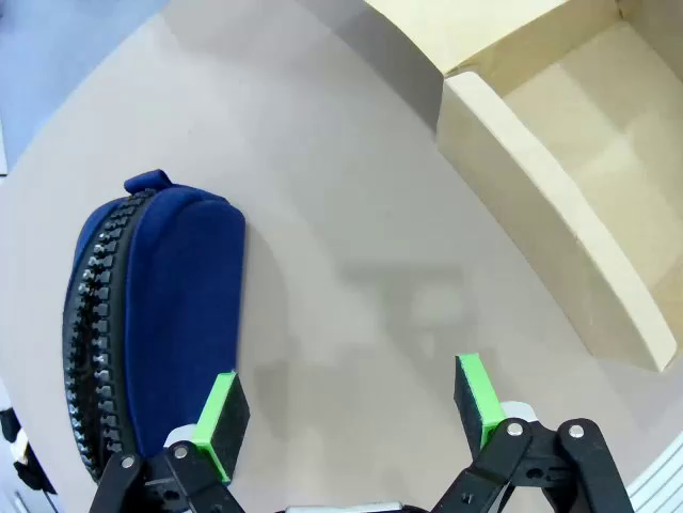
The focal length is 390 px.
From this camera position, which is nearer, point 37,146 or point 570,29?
point 570,29

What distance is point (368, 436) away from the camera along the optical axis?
0.240 metres

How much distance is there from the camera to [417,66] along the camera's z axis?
262 millimetres

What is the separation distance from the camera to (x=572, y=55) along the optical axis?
24.2 cm

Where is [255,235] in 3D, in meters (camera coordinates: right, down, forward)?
(-0.061, -0.019, 0.266)

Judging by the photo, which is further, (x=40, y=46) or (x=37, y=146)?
(x=40, y=46)

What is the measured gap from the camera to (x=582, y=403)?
0.220 meters

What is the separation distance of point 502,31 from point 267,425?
0.286 meters

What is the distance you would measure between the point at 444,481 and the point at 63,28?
0.664 meters

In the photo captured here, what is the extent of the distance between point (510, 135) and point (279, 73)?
0.638 ft

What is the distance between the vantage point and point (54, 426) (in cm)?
27.9

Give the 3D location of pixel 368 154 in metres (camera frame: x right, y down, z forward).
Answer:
(0.018, -0.074, 0.260)

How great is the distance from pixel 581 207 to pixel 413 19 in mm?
128

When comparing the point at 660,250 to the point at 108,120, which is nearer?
the point at 660,250

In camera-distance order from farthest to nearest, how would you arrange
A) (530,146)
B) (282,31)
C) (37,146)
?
(37,146), (282,31), (530,146)

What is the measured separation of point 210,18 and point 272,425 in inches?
13.87

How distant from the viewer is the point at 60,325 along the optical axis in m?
0.286

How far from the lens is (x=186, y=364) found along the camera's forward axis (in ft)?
0.695

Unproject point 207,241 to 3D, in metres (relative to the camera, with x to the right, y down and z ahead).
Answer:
(-0.082, -0.013, 0.226)

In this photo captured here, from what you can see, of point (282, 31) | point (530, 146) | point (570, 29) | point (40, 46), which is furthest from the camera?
point (40, 46)

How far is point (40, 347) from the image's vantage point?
289 millimetres

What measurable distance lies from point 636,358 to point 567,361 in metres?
0.067

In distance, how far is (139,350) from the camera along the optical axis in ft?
0.570
